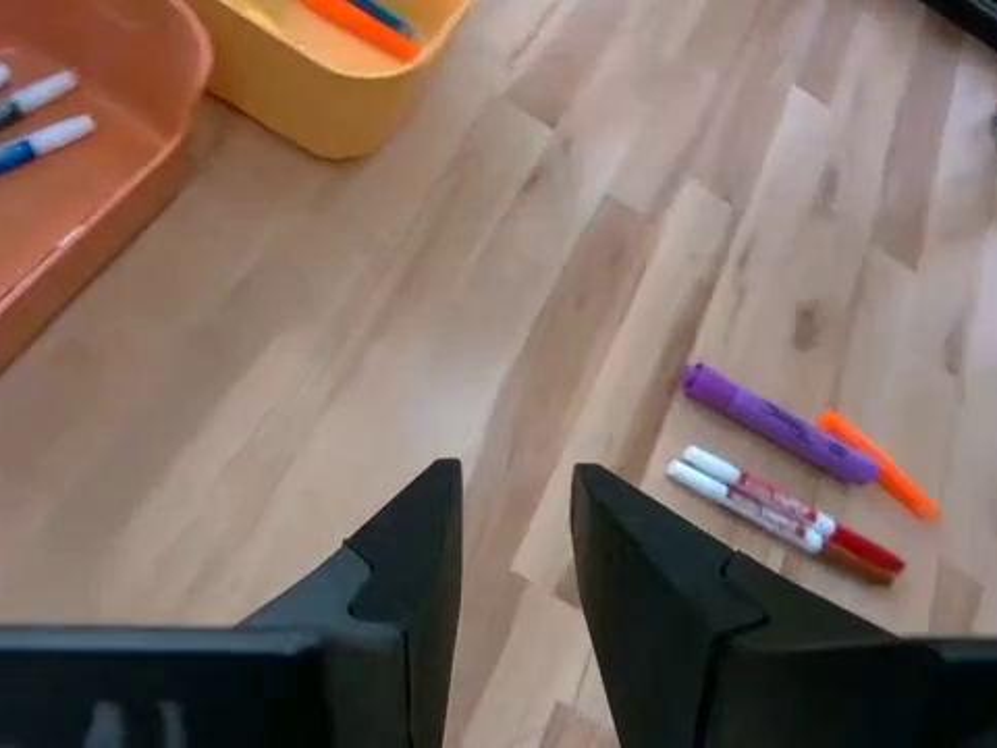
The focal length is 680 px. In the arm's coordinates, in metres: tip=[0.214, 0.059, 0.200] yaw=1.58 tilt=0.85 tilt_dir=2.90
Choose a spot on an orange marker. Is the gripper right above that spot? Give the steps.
Orange marker: at (894, 481)
Where the gripper would land: (362, 631)
Error right in the image ≈ 0.298 m
Error up in the image ≈ 0.090 m
Image right, in the arm's axes = (cos(yaw), sin(yaw)) = (cos(1.58), sin(1.58)) = (-0.009, 1.000)
Image up, in the arm's axes = (-sin(yaw), cos(yaw)) = (-1.000, -0.009)
Move = error right × image right + error up × image up = 0.298 × (-0.009, 1.000) + 0.090 × (-1.000, -0.009) = (-0.093, 0.297) m
New position = tip + move = (0.214, 0.059) + (-0.093, 0.297) = (0.121, 0.356) m
Distance to move = √((-0.093)² + 0.297²) = 0.311 m
Lined up (within 0.02 m)? 0.311 ≥ 0.02, so no
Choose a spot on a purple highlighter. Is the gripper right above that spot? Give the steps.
Purple highlighter: at (705, 385)
Where the gripper would land: (362, 631)
Error right in the image ≈ 0.172 m
Error up in the image ≈ 0.129 m
Image right, in the arm's axes = (cos(yaw), sin(yaw)) = (cos(1.58), sin(1.58)) = (-0.009, 1.000)
Image up, in the arm's axes = (-sin(yaw), cos(yaw)) = (-1.000, -0.009)
Move = error right × image right + error up × image up = 0.172 × (-0.009, 1.000) + 0.129 × (-1.000, -0.009) = (-0.131, 0.171) m
New position = tip + move = (0.214, 0.059) + (-0.131, 0.171) = (0.083, 0.230) m
Distance to move = √((-0.131)² + 0.171²) = 0.215 m
Lined up (within 0.02 m)? 0.215 ≥ 0.02, so no
